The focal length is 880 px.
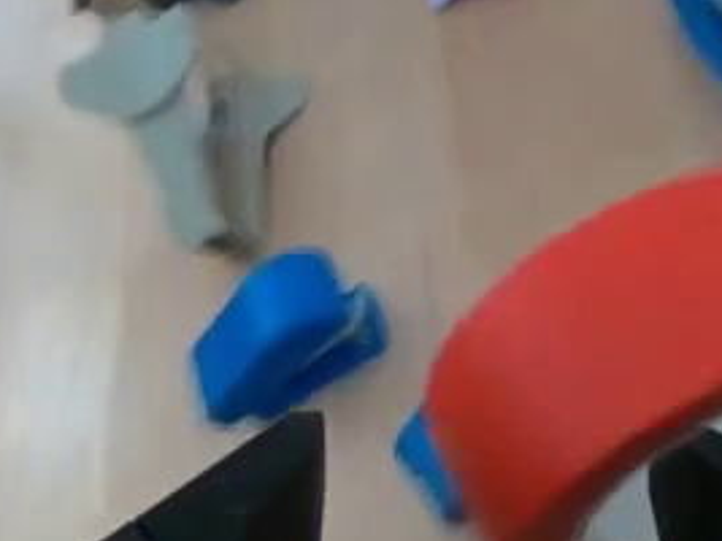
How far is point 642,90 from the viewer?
175mm

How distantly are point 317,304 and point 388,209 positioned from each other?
3.9 centimetres

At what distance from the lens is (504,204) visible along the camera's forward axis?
0.18 m

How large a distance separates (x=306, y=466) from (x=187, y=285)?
0.13 meters

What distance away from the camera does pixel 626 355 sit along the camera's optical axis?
8.5 centimetres

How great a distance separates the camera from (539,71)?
0.19 meters

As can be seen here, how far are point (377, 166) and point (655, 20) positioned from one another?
0.221ft

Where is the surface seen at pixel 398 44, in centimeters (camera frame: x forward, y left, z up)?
(21.7, -1.0, 5.5)

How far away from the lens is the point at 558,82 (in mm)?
187

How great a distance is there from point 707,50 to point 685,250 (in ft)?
0.30

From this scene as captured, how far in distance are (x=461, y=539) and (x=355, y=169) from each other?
0.297 ft

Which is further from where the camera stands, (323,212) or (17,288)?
(17,288)

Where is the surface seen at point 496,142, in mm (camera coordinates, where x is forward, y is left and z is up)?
(188, -29, 27)

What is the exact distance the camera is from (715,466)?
85mm

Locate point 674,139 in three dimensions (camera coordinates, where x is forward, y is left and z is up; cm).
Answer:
(16.6, -6.0, 2.5)

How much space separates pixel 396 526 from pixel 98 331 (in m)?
0.10

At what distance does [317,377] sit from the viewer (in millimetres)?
178

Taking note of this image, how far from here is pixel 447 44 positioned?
0.21 metres

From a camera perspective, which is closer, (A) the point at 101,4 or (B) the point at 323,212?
(B) the point at 323,212

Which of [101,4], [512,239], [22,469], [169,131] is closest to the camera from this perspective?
[512,239]

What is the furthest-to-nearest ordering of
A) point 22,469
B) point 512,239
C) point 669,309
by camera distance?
point 22,469 > point 512,239 > point 669,309

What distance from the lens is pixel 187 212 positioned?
19.6 centimetres

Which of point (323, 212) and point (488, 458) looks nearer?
point (488, 458)
